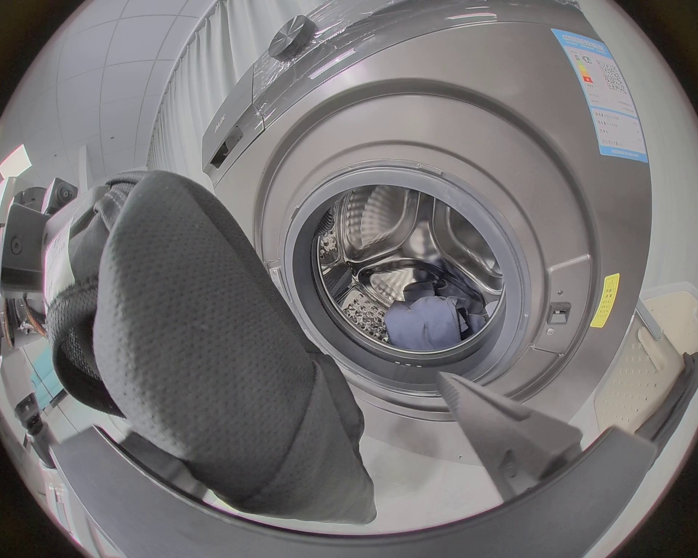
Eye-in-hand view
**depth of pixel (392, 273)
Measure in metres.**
Close to 0.564 metres.

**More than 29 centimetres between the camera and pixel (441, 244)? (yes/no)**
yes

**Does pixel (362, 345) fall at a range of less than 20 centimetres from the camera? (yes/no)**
no

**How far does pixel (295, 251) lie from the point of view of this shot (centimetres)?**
Approximately 26.5 centimetres.

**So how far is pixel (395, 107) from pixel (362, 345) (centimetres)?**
About 37.2 centimetres, straight-line.

